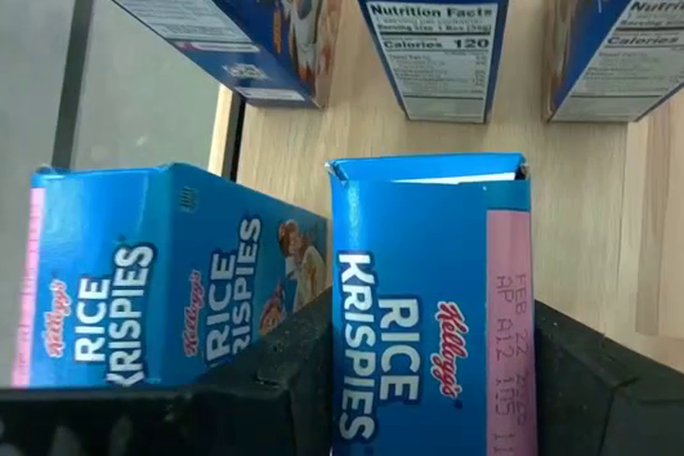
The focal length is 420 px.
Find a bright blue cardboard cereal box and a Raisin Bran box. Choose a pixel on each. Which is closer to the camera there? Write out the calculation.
Bright blue cardboard cereal box: at (433, 299), depth ~ 7.2 cm
Raisin Bran box: at (258, 36), depth ~ 14.8 cm
Depths: 7.2 < 14.8
Answer: bright blue cardboard cereal box
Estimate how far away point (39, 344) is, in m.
0.093
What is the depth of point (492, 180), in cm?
7.2
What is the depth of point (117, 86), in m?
1.282
